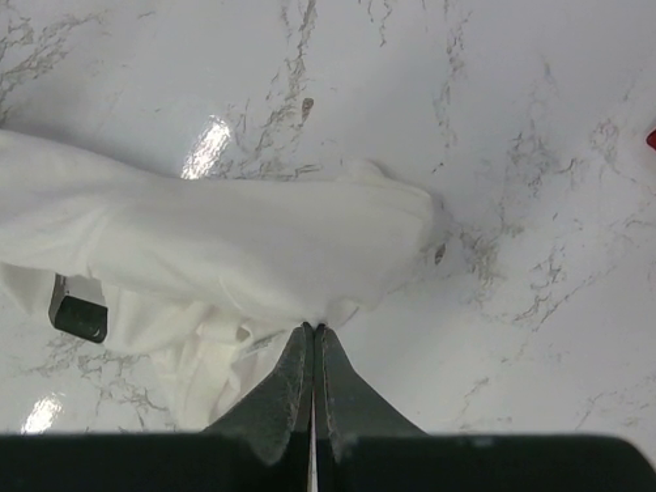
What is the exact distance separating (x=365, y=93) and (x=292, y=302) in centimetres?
14.2

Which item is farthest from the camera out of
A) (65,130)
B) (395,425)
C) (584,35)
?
(65,130)

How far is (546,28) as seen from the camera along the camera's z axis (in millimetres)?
316

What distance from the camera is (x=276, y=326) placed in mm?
315

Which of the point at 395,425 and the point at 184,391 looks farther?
the point at 184,391

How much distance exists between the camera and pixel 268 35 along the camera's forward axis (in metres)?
0.34

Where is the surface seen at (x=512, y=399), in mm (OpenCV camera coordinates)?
(124, 103, 339)

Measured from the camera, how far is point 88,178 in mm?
320

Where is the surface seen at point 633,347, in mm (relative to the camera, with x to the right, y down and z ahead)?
(197, 66, 327)

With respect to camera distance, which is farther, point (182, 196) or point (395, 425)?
point (182, 196)

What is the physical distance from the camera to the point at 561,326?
331mm

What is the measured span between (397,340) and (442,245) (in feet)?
0.23

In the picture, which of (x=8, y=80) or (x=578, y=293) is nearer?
(x=578, y=293)

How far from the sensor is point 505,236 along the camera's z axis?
0.33 m

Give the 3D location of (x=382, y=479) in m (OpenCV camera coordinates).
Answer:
(0.003, 0.015, 0.032)

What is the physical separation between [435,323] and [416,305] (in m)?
0.02

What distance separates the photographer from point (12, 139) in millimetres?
323

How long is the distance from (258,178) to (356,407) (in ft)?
0.90

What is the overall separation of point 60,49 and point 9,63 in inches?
1.59

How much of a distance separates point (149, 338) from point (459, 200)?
0.713ft

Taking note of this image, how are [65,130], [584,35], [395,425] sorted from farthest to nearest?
[65,130]
[584,35]
[395,425]

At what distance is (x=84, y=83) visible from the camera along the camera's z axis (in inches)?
13.92

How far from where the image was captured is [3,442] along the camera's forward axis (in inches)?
1.31
